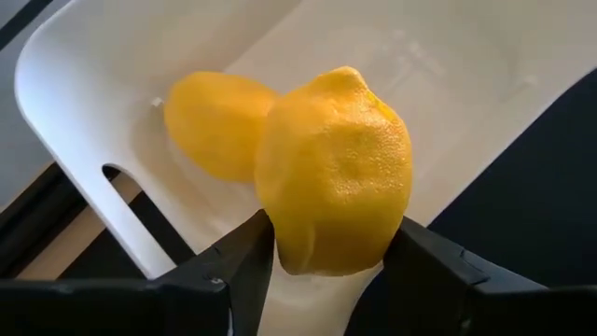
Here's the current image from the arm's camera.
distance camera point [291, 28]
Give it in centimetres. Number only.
17.5
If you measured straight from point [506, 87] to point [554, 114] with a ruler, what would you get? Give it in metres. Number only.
0.031
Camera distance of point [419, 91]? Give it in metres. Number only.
0.165
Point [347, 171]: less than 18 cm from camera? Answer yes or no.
Yes
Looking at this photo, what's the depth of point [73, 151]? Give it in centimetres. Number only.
10.5
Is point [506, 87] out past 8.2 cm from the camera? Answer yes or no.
Yes
